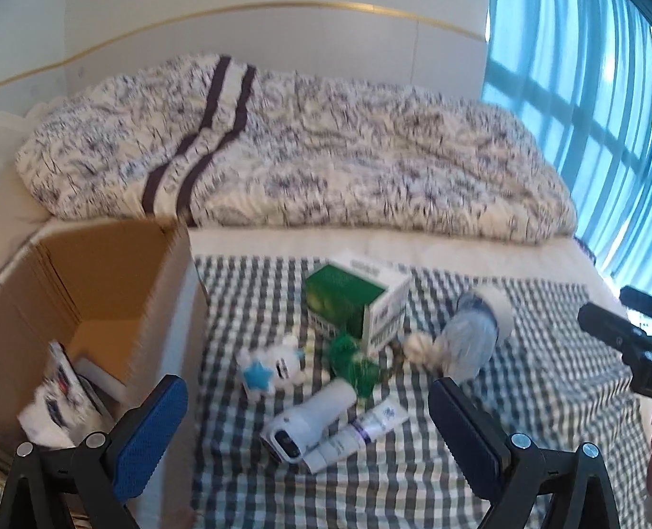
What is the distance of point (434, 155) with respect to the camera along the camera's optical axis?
2.127 ft

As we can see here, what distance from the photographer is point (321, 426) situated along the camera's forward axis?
0.232 m

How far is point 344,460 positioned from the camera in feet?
0.739

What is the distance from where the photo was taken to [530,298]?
1.353 feet

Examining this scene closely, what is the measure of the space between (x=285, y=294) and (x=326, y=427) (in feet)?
0.628

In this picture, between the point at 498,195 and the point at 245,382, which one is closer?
the point at 245,382

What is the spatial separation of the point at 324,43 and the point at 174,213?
0.958 m

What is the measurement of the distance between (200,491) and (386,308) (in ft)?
0.832

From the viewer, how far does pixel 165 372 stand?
16.8cm

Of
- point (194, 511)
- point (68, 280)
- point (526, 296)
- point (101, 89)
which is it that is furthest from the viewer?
point (101, 89)

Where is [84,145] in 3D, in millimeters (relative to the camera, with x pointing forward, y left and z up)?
(536, 631, 345)

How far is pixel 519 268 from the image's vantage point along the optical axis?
48.2 centimetres

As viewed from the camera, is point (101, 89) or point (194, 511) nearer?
point (194, 511)

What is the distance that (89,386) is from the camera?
0.743ft

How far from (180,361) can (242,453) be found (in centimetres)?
10.5

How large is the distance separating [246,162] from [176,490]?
59.7 cm

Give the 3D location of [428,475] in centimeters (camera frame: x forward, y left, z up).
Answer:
(21.0, -10.1, -19.3)

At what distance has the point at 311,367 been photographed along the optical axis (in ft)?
1.005

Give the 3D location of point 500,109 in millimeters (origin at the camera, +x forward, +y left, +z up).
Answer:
(716, -555, 507)

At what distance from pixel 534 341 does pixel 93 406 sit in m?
0.538

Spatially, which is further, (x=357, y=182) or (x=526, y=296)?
(x=357, y=182)

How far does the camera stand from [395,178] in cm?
54.3

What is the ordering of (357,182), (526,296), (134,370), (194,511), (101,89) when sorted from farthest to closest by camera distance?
1. (101,89)
2. (357,182)
3. (526,296)
4. (194,511)
5. (134,370)
